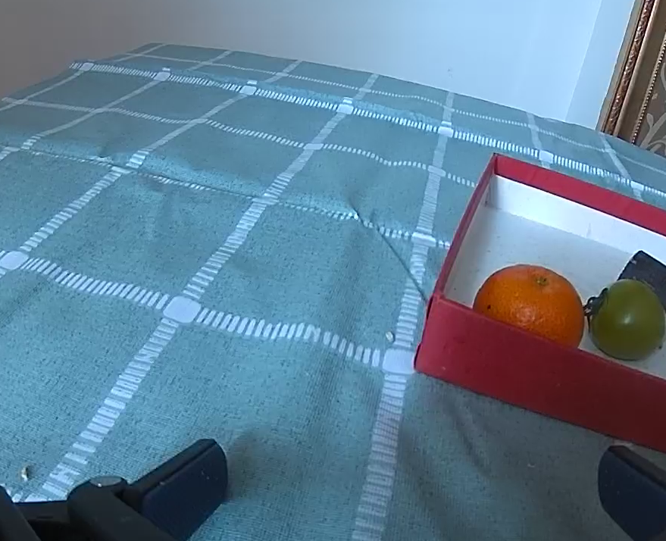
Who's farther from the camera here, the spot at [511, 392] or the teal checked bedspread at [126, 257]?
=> teal checked bedspread at [126, 257]
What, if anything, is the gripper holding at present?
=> Nothing
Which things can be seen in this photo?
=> An orange citrus fruit, a round green fruit or vegetable and a dark object are in a red box with a white interior, on a teal checked cloth, with part of an ornate frame behind and the dark gripper tips in front.
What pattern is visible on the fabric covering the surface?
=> White checked lines
